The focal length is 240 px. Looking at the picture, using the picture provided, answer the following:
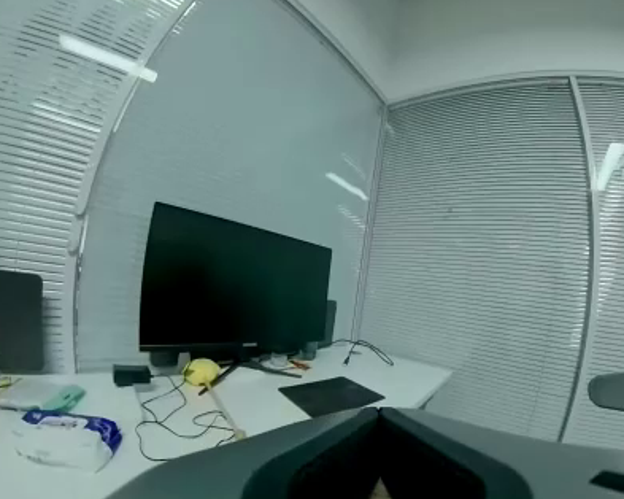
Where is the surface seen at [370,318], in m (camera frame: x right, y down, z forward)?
(0.319, 0.385, 1.268)

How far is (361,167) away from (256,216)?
73.8cm

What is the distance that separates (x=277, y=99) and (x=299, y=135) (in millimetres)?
180

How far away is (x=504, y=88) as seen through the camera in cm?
96.1

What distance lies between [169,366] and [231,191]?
58.9 centimetres

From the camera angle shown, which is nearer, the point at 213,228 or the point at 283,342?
the point at 213,228

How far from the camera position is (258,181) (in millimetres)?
934

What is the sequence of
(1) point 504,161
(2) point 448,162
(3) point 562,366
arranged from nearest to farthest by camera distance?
(3) point 562,366
(1) point 504,161
(2) point 448,162

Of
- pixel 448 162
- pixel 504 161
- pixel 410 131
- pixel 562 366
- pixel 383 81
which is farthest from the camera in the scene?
pixel 383 81

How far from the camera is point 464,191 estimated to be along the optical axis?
1029 mm

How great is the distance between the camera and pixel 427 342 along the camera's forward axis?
992 millimetres

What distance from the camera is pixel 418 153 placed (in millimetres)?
1275

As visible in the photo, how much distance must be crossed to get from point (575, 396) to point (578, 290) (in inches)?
17.70

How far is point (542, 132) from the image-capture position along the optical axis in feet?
2.575

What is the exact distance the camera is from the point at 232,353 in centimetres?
77.4

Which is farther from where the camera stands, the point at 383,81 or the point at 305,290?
the point at 383,81

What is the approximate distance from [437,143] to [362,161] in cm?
44.0

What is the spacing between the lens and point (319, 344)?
3.491ft

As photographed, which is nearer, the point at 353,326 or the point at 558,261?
the point at 558,261

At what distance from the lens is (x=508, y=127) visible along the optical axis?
0.913m

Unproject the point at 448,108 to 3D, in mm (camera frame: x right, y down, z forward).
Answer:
(740, -871, 1191)

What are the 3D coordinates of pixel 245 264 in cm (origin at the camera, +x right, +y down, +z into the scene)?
(-19.2, 4.0, 70.8)

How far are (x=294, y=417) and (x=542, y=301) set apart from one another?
1.017 m
